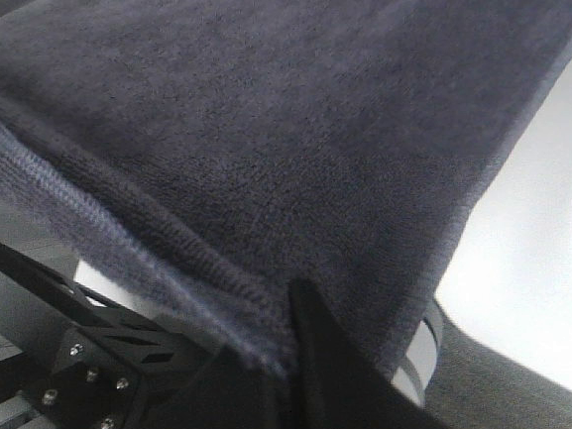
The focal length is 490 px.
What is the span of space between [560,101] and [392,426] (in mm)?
316

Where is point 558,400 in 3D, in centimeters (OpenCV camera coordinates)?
(17.7, 12.0, 33.2)

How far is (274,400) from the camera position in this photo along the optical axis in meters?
0.071

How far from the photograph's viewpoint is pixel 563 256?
0.320 meters

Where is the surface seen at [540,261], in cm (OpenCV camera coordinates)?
(16.5, 3.0, 32.7)

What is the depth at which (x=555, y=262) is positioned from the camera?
12.68 inches

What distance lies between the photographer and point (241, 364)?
81 mm

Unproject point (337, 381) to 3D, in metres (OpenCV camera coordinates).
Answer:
(0.008, 0.025, 0.076)

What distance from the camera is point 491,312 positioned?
0.342 m

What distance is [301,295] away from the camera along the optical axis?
4.18 inches

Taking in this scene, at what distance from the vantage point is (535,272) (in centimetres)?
32.8

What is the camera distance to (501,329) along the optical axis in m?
0.339

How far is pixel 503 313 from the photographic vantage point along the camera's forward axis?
1.107 ft
